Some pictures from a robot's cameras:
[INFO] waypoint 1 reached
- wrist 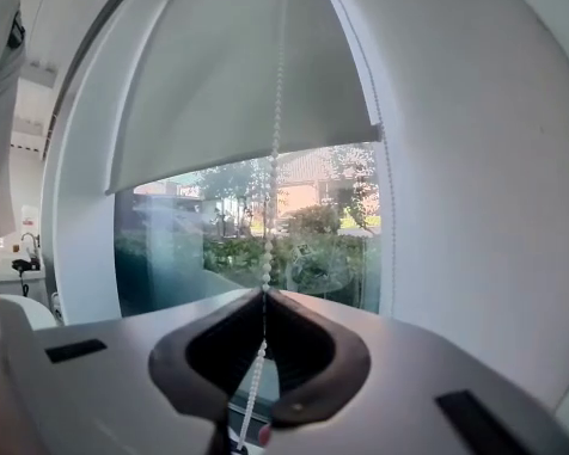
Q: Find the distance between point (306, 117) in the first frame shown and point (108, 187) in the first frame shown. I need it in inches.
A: 27.0
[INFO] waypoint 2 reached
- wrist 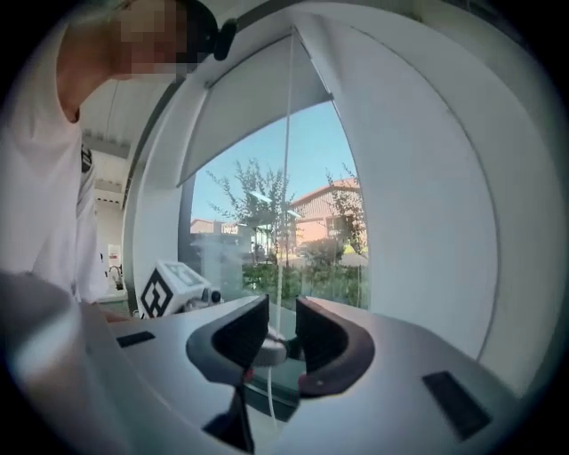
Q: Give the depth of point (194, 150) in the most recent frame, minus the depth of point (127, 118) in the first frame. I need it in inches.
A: 5.8
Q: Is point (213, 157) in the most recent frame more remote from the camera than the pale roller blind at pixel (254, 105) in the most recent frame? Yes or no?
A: Yes
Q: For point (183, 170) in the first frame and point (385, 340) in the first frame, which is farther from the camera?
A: point (183, 170) in the first frame
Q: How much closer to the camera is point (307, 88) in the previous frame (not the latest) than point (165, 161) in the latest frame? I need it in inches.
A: 11.8
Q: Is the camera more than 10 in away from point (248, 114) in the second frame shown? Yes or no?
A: Yes
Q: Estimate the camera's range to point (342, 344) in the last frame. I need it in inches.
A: 1.9
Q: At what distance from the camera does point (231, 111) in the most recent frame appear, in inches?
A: 17.6
